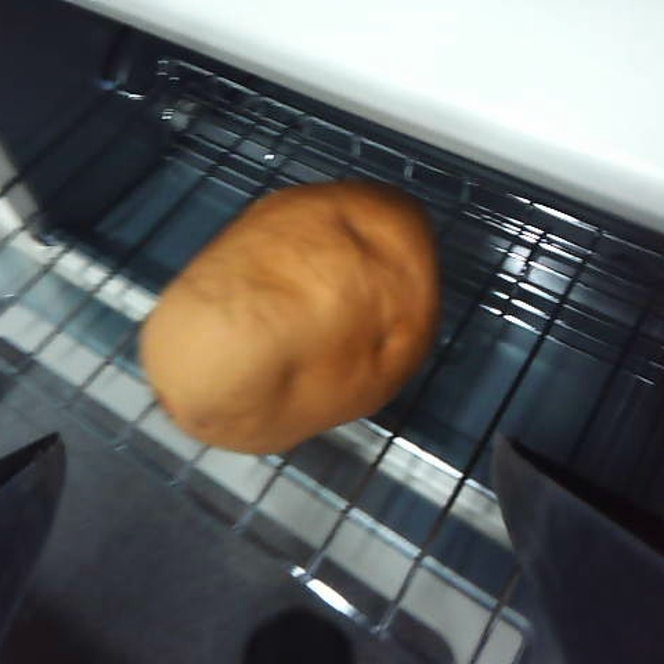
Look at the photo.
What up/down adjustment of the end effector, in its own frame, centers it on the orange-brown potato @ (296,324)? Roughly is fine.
up: 2 cm
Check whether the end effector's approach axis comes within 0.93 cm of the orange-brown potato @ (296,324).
nope
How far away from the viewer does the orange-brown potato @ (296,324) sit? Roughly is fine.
14 cm
